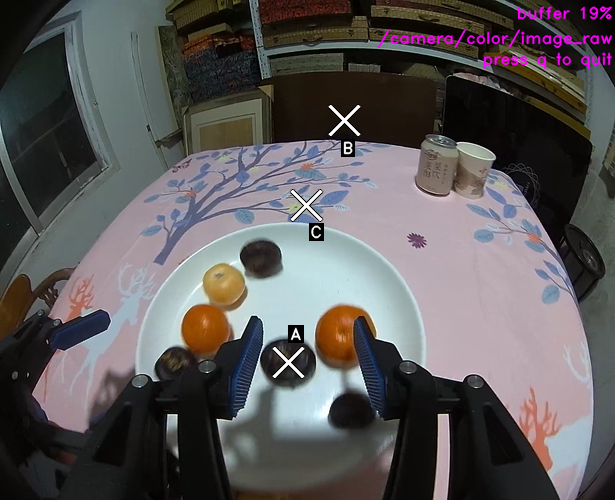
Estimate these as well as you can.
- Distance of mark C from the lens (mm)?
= 341
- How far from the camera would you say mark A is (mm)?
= 164
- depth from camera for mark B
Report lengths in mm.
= 1015
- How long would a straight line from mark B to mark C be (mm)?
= 932
